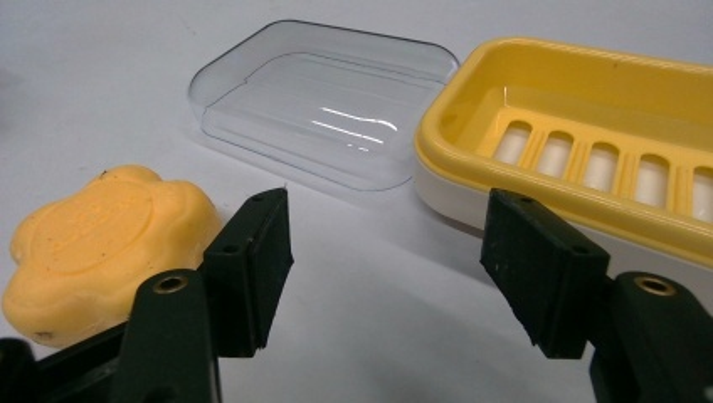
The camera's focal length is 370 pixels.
Let me know the depth of the point at (x=510, y=224). (Unit: cm) Number only.

8.5

From this vantage point, how far off is the yellow flower-shaped soap @ (x=103, y=244), in cm? Number only.

10.7

Can you estimate how far the point at (x=510, y=224) is from the yellow soap dish @ (x=591, y=109), in cm? Number only.

11.1

How far is the point at (x=607, y=237) away from the yellow flower-shaped soap @ (x=103, y=244), in cm? Number only.

14.6

